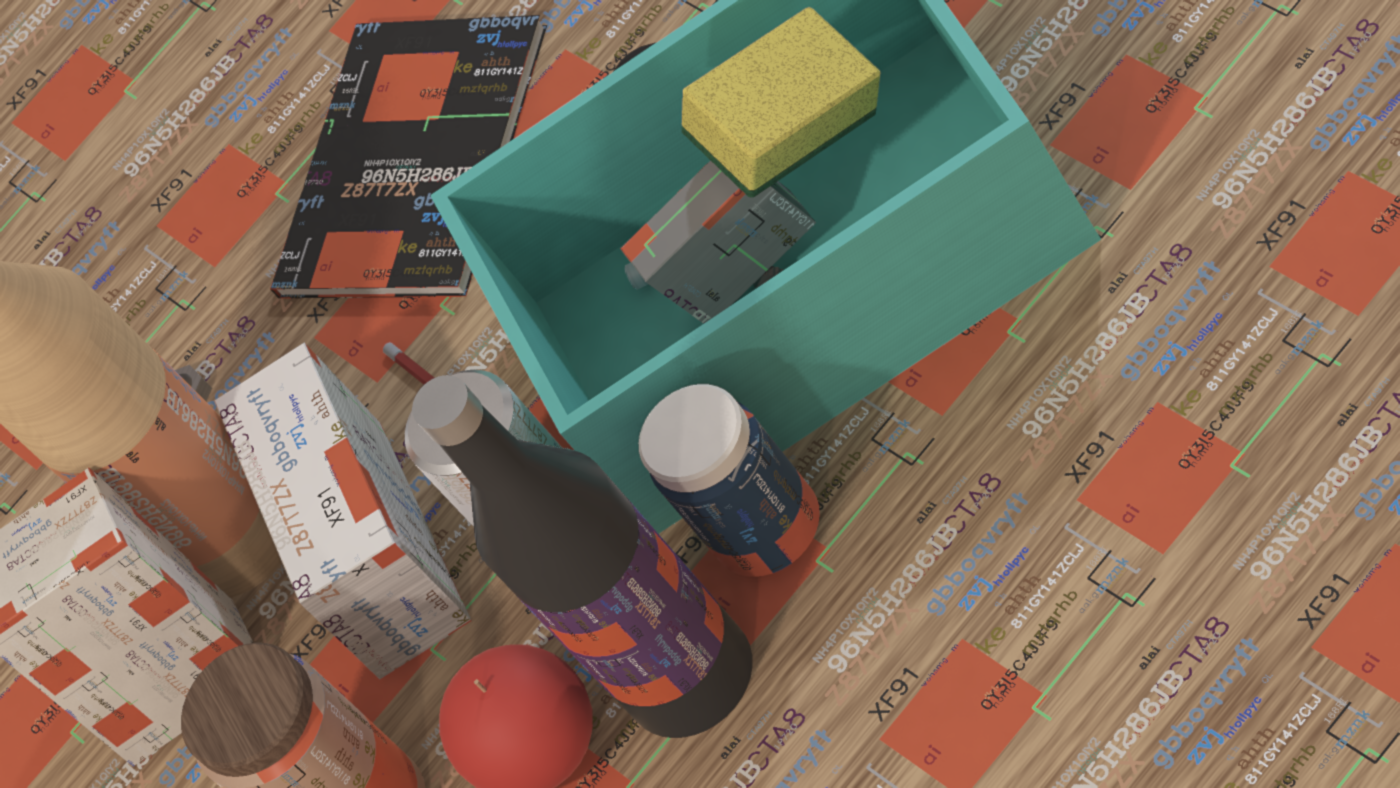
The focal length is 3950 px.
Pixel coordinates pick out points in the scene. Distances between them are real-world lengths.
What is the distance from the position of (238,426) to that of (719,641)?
328 mm

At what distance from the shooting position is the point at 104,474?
86.48 inches

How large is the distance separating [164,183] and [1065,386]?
2.168 feet

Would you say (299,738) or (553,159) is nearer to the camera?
(299,738)

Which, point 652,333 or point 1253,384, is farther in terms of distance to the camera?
point 652,333

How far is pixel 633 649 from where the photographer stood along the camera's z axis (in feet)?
6.738

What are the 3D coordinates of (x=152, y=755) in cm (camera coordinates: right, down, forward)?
(-31.5, 20.8, 227.7)

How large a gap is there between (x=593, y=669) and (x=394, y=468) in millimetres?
261

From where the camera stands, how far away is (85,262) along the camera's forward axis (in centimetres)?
250.1

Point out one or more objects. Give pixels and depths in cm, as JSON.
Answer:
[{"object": "bottle", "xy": [592, 569], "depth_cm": 199.5}, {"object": "box", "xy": [715, 241], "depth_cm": 220.4}]

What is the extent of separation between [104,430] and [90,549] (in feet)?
0.220

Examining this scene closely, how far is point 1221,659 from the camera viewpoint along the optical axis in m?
2.022

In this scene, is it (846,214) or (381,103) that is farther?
(381,103)

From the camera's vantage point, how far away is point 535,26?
7.969 feet

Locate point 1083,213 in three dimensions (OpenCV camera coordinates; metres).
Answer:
(0.210, -0.099, 2.165)

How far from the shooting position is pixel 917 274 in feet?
7.036

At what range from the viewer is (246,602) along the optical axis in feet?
7.565

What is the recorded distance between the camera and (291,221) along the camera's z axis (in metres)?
2.446
